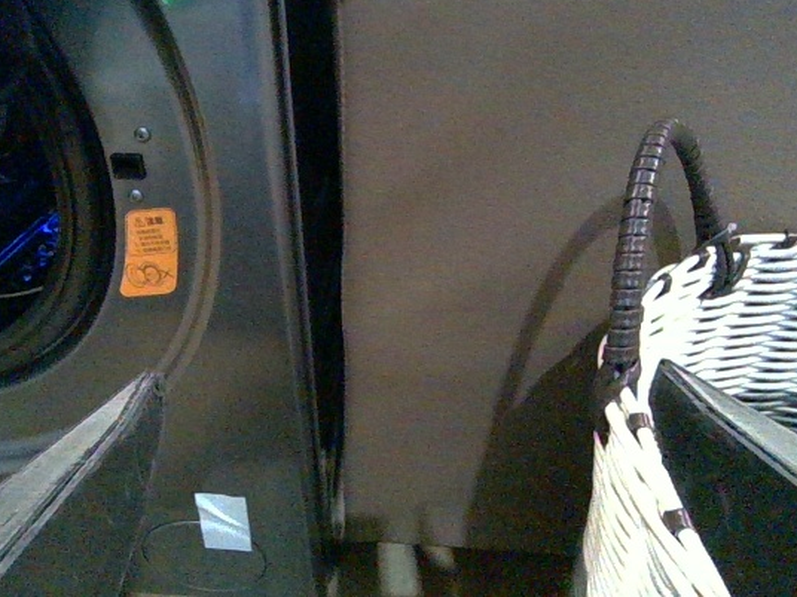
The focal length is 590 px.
What is the current distance between the fingertips and the white woven basket at (732, 314), in cm? Tell me briefly.
I estimate 31.7 centimeters.
How far should the end effector advance along its axis to be level with the black handle at (629, 278), in cm? Tell me briefly.
The black handle at (629, 278): 10.2 centimeters.
Operator question: is the black handle at (629, 278) to the gripper's left in this view? True or false?
False
